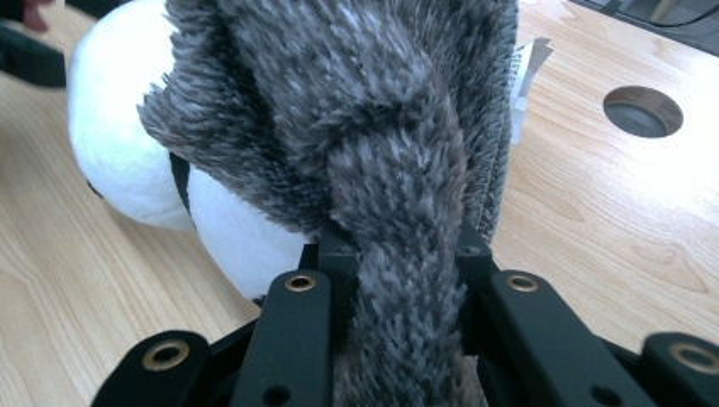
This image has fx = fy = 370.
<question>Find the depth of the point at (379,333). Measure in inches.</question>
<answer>2.9 in</answer>
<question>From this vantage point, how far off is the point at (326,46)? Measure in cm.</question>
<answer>7.5 cm</answer>
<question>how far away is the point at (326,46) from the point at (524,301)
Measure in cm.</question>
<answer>6.3 cm</answer>
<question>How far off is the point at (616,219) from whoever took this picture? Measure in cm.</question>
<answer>21.9 cm</answer>
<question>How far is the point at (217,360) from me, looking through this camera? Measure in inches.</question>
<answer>2.5 in</answer>
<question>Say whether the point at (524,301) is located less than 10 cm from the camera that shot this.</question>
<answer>yes</answer>
